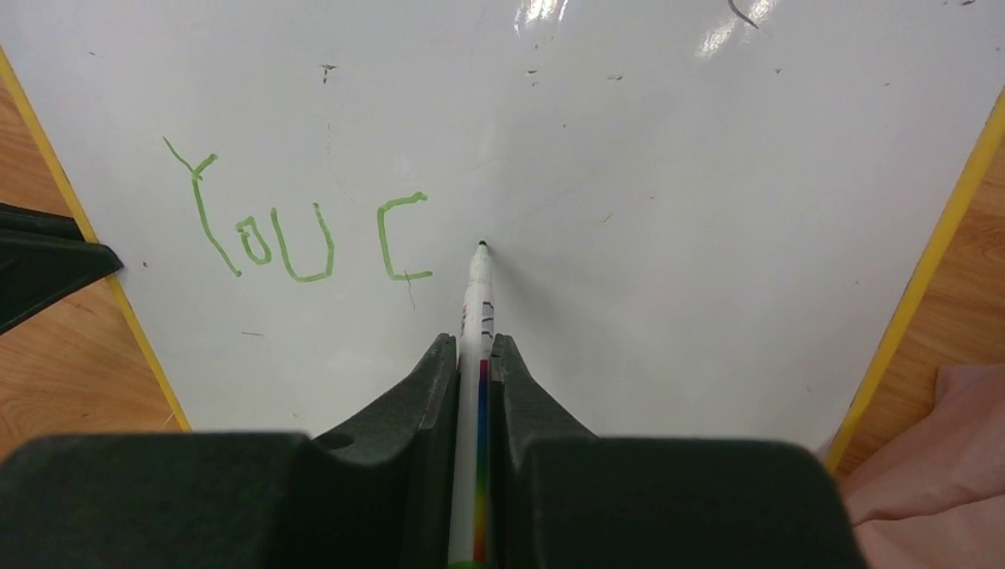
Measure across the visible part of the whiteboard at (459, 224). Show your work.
Physical size ~ 33.7 cm
Edges: (93, 224), (934, 224)
Size in pixels = 934 - 93 = 841 px
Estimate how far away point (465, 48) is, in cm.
16.7
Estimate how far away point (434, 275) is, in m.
0.213
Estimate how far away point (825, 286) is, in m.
0.187
